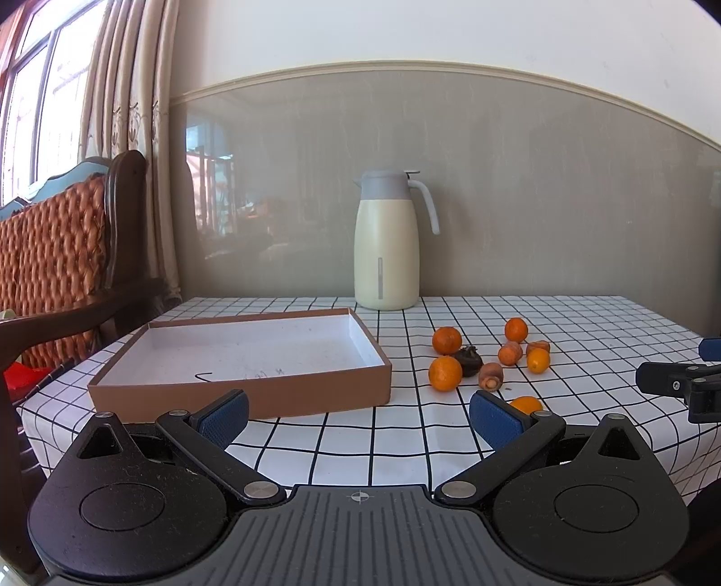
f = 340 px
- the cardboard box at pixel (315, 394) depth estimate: 0.32 meters
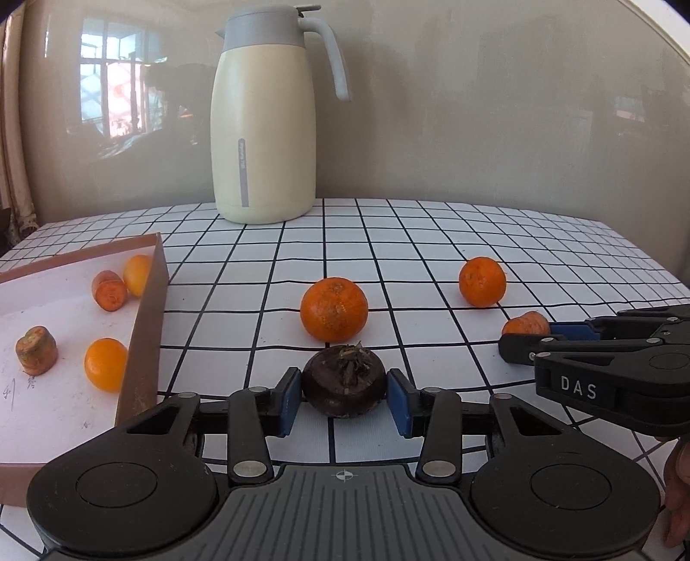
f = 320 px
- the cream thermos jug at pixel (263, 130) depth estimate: 0.31 meters
